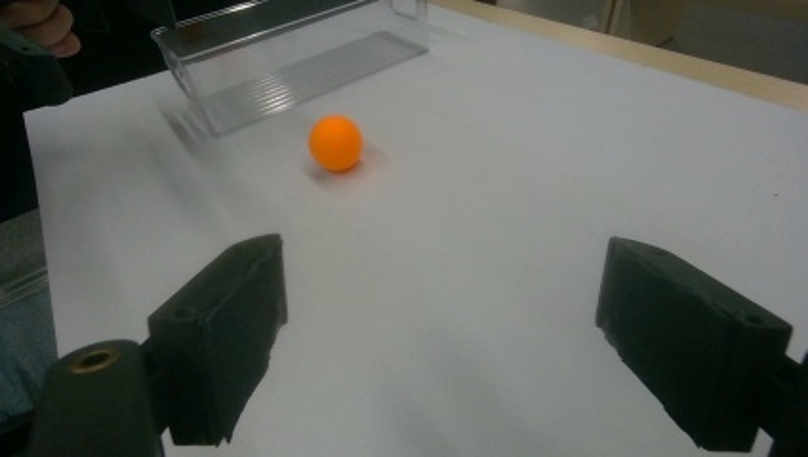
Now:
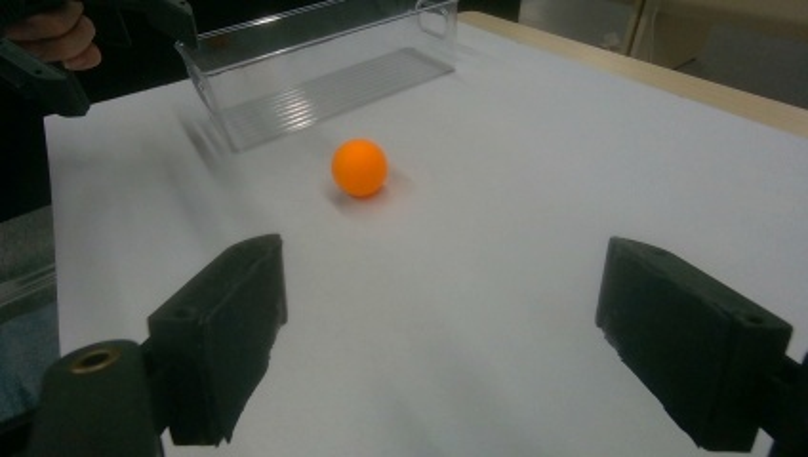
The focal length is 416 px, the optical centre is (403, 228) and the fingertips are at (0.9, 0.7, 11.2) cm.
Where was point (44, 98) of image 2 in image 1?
[32, 74]
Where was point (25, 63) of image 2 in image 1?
[12, 41]
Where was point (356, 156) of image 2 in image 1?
[332, 131]
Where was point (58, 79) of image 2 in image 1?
[44, 55]
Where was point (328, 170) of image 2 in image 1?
[306, 147]
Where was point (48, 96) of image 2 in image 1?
[35, 72]
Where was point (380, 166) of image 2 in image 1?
[355, 141]
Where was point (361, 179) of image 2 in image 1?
[338, 154]
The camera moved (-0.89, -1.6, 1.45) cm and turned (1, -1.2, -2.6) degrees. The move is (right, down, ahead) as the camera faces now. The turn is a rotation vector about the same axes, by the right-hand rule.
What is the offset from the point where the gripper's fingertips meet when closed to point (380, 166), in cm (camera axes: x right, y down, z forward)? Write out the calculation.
In image 1: (355, 141)
Lens distortion: small
Corrected for the turn = (355, 141) rotated by (-1, 1.2, 2.6) degrees = (368, 147)
Shift in y = 147 - 166 = -19 px
Pixels from centre = 147 - 228 = -81 px
Depth = (focal length × move down - pixels from centre × move ahead) / shift = (416 × (-1.6) - (-81) × 1.45) / (-19) = (-665.6 - (-117.45)) / (-19) = -548.15 / (-19) = 28.8 cm
Right of the camera = (x - centre x) × depth / focal length = (380 - 403) × 28.8 / 416 = -1.6 cm
Down from the camera = (y - centre y) × depth / focal length = (166 - 228) × 28.8 / 416 = -4.3 cm
From the fingertips = (right, down, depth) - fingertips = (-1.6, -4.3, 28.8) - (0.9, 0.7, 11.2) = (-2.5, -5.0, 17.6) cm
Between the fingers? no
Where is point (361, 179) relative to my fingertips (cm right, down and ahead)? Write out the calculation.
In image 1: (338, 154)
Lens distortion: small
Corrected for the turn = (338, 154) rotated by (-1, 1.2, 2.6) degrees = (350, 159)
Shift in y = 159 - 179 = -20 px
Pixels from centre = 159 - 228 = -69 px
Depth = (focal length × move down - pixels from centre × move ahead) / shift = (416 × (-1.6) - (-69) × 1.45) / (-20) = (-665.6 - (-100.05)) / (-20) = -565.55 / (-20) = 28.3 cm
Right of the camera = (x - centre x) × depth / focal length = (361 - 403) × 28.3 / 416 = -2.9 cm
Down from the camera = (y - centre y) × depth / focal length = (179 - 228) × 28.3 / 416 = -3.3 cm
From the fingertips = (right, down, depth) - fingertips = (-2.9, -3.3, 28.3) - (0.9, 0.7, 11.2) = (-3.8, -4.0, 17.1) cm
Between the fingers? no
